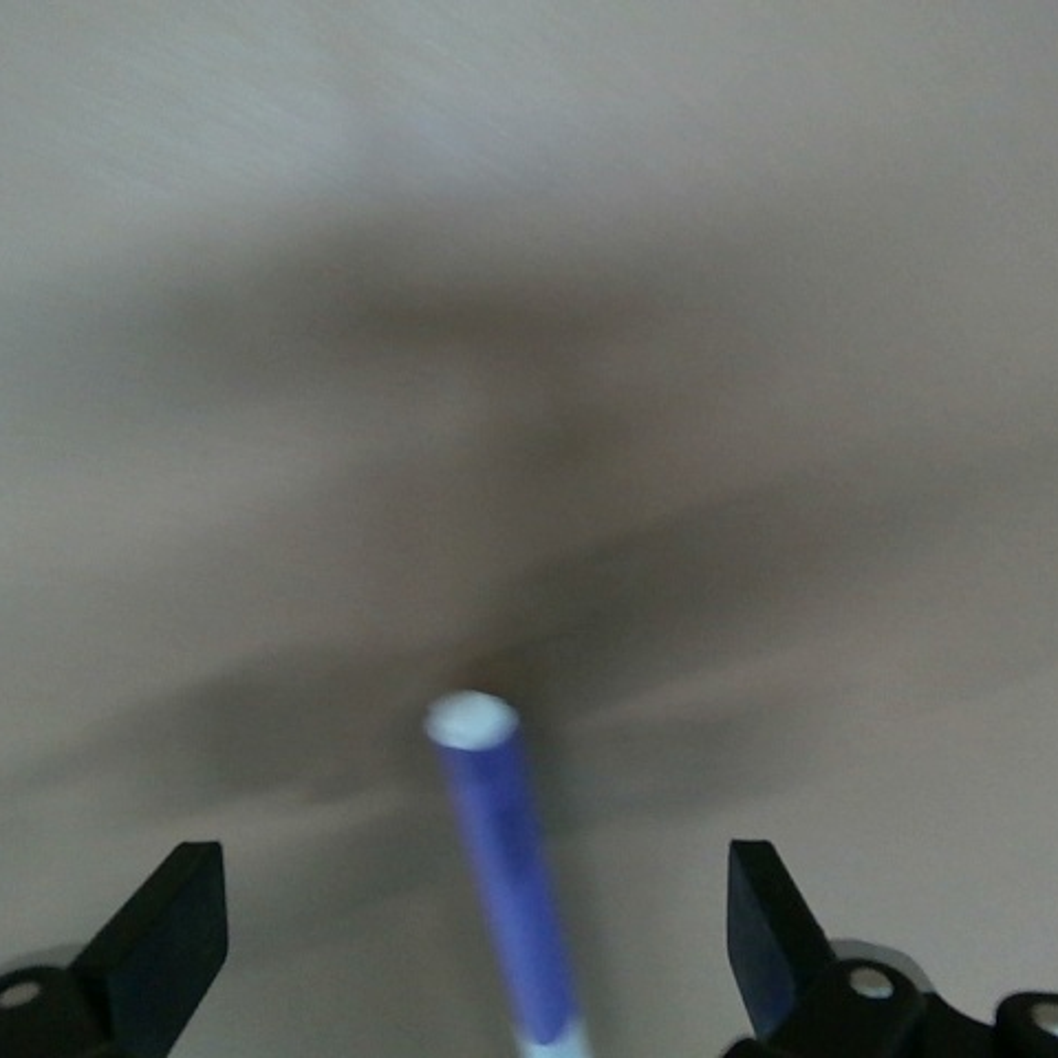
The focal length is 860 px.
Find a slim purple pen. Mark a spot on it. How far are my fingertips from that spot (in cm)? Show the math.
Where the fingertips would meet: pixel (477, 861), depth ≈ 16.4 cm
Slim purple pen: pixel (508, 904), depth ≈ 18.8 cm
Forward = object depth - fingertip depth = 18.8 - 16.4 = 2.4 cm
Right of the fingertips ≈ 0.5 cm
Down from the fingertips ≈ 1.9 cm
Distance = sqrt(forward^2 + right^2 + down^2) = sqrt(2.4^2 + 0.5^2 + 1.9^2) = 3.1 cm
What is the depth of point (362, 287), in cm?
14.7
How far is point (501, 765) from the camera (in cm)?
17.6
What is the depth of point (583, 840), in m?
0.199
